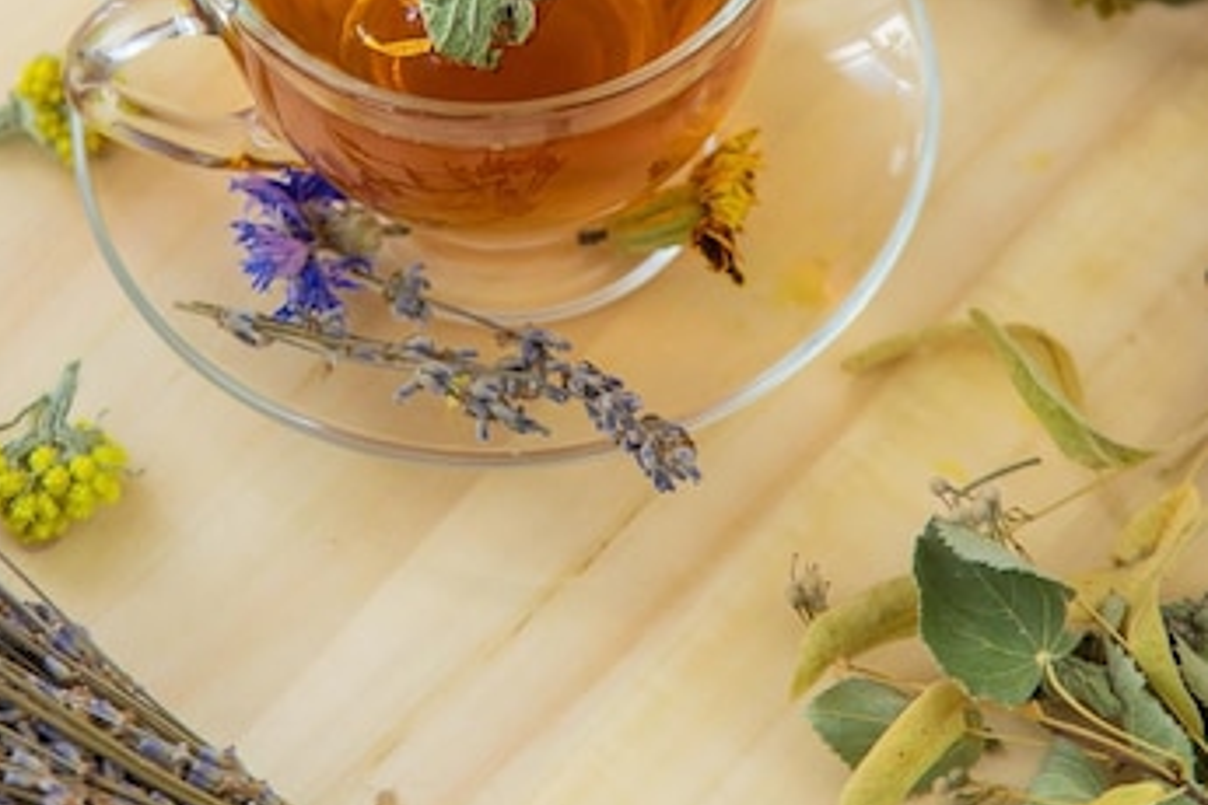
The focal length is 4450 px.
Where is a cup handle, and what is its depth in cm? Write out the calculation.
Location: (141, 110)
Edge pixels: (92, 12), (236, 166)
Apparent size = √((236 - 92)² + (166 - 12)²) = 211 px
Real size ≈ 3.3 cm
Distance = focal length · real size / apparent size = 4450 · 3.3 / 211 = 69.6 cm
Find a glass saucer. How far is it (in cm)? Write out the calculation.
Location: (684, 309)
Edge pixels: (152, 323), (936, 141)
Apparent size = √((936 - 152)² + (323 - 141)²) = 805 px
Real size ≈ 13.1 cm
Distance = focal length · real size / apparent size = 4450 · 13.1 / 805 = 72.4 cm
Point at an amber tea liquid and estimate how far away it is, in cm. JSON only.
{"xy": [582, 33], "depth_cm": 67.5}
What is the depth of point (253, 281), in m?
0.71
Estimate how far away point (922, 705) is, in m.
0.66
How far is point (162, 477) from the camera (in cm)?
70.7
